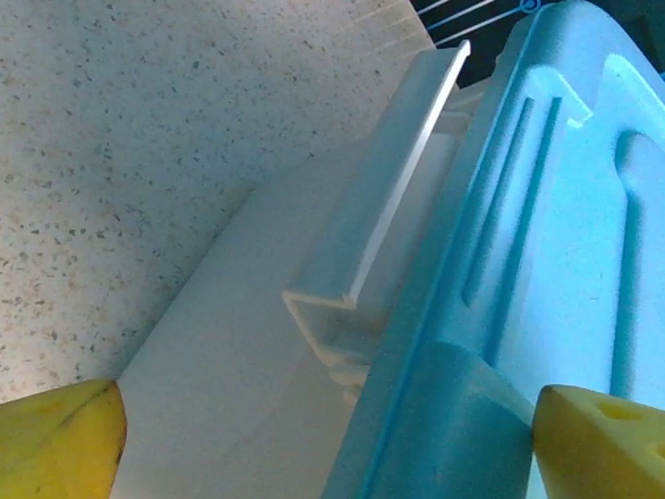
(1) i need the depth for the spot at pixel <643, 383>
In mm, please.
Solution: 130 mm
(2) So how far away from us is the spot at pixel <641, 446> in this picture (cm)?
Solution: 6.9 cm
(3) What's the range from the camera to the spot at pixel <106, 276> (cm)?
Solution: 22.7 cm
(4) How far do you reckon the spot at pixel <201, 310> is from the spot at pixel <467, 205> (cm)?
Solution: 14.2 cm
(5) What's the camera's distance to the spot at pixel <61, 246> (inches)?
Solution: 8.4 in
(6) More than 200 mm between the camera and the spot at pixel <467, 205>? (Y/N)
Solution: N
